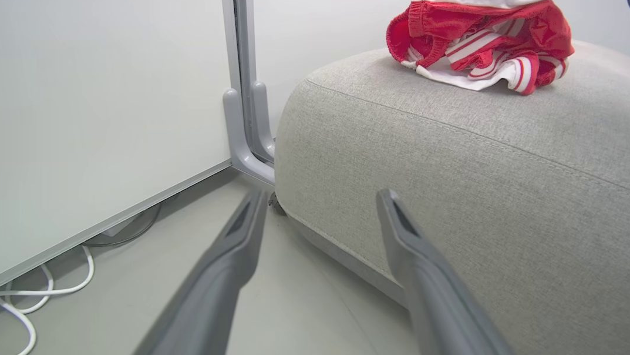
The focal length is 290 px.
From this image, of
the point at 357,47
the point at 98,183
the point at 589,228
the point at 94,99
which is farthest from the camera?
the point at 357,47

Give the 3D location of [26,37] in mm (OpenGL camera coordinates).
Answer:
(-350, 170, -345)

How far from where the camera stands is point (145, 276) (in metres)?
0.515

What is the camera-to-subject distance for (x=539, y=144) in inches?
9.58

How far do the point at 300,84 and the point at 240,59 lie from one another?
277mm

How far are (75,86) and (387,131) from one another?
43.1cm

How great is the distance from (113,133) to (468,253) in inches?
21.10

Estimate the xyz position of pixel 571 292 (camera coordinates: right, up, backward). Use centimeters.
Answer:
(22.6, -10.2, -23.2)

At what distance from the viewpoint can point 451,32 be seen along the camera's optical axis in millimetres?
299

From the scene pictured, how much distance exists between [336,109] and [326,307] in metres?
0.324

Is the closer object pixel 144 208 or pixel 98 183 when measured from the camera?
pixel 98 183

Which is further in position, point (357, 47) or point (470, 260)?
point (357, 47)

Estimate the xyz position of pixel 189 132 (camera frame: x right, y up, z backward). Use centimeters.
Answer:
(-24.6, 8.9, -58.1)

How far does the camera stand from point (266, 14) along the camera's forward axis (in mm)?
606

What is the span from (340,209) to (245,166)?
0.362m

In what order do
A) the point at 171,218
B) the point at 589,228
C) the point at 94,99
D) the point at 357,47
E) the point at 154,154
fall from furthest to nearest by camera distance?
the point at 357,47 → the point at 171,218 → the point at 154,154 → the point at 94,99 → the point at 589,228

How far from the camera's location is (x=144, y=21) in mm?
439

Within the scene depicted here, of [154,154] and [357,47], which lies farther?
[357,47]

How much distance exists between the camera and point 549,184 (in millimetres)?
231

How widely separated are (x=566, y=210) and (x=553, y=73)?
16.7 cm

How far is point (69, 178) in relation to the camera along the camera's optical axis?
44.4 cm

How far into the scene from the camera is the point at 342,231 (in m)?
0.408

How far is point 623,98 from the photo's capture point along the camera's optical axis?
0.289 m
